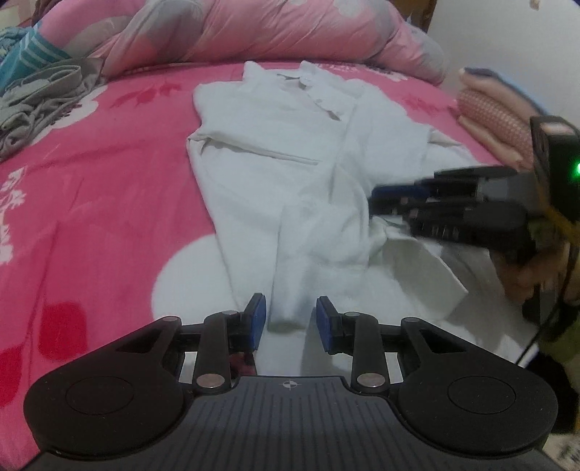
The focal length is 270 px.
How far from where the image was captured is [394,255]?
176mm

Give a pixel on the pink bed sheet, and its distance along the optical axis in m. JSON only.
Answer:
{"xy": [90, 217], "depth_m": 0.182}

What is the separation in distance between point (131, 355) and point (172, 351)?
0.046 feet

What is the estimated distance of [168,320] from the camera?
3.42 inches

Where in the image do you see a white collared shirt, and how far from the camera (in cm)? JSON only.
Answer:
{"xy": [290, 152], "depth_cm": 27.8}

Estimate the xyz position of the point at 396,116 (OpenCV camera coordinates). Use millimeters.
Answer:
(187, -219, 428)

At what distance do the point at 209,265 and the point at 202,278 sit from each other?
0.037 feet

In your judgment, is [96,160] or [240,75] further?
[240,75]

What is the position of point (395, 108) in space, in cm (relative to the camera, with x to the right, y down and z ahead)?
(21.0, -26.7, 48.1)

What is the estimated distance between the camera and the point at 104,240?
17.1 cm

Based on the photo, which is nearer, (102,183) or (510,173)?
(510,173)

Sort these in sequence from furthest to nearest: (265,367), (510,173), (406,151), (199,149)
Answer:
(406,151) → (199,149) → (510,173) → (265,367)

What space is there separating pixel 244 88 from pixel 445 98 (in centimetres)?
71.2

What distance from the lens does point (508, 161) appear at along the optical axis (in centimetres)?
44.1

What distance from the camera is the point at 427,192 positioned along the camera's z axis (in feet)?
0.71

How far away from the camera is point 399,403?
0.166 feet

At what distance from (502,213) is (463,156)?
0.30 metres

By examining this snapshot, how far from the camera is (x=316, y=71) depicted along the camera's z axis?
0.50 metres

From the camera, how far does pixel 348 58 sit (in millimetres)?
652
